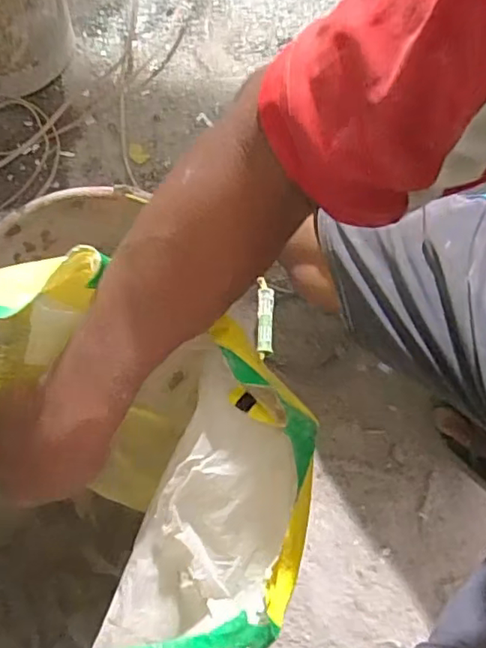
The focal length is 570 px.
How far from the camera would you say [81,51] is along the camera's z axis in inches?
39.25

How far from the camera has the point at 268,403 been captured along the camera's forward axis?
35.9 cm

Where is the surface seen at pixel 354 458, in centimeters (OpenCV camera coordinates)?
(13.6, 16.8, 73.5)

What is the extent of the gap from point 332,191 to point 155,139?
2.361ft

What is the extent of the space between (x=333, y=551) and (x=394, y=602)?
0.272ft

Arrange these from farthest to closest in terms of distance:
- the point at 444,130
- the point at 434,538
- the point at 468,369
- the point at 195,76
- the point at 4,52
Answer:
1. the point at 195,76
2. the point at 4,52
3. the point at 434,538
4. the point at 468,369
5. the point at 444,130

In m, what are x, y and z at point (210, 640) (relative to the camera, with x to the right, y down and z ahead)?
(-0.017, 0.155, 0.285)

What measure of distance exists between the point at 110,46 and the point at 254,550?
3.162ft

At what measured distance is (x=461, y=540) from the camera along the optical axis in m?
0.709

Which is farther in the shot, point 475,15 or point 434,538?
point 434,538

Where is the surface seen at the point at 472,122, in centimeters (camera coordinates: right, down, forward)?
(8.8, -7.8, 22.6)

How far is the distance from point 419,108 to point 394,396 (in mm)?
583

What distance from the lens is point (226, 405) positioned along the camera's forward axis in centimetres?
35.7

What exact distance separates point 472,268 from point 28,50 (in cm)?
76.6

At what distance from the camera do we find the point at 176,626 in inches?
13.61

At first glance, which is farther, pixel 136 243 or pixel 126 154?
pixel 126 154

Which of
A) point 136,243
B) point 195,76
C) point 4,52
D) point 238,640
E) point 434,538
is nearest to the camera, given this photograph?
point 238,640

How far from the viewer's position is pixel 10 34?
83.7 centimetres

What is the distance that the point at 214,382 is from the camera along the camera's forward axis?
36.7 centimetres

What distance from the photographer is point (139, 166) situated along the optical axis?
2.980ft

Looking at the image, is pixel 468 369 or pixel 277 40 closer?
pixel 468 369

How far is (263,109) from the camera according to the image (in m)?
0.277

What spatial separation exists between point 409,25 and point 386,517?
61.0 cm
